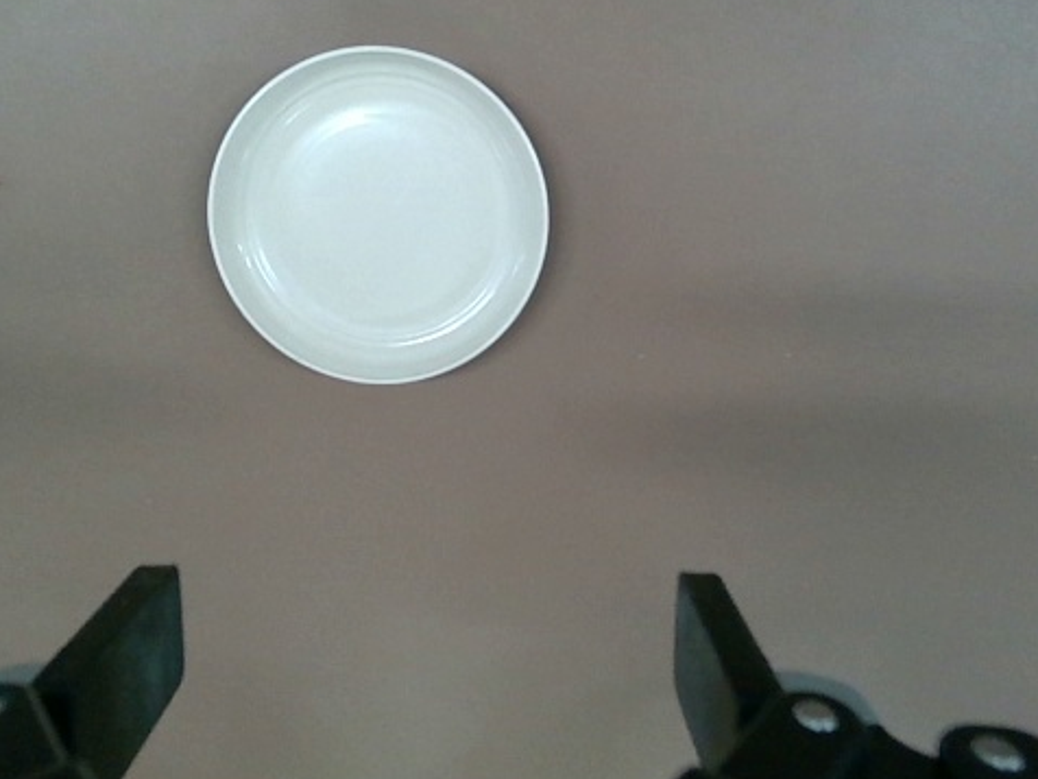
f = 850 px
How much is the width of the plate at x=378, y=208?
19.8 cm

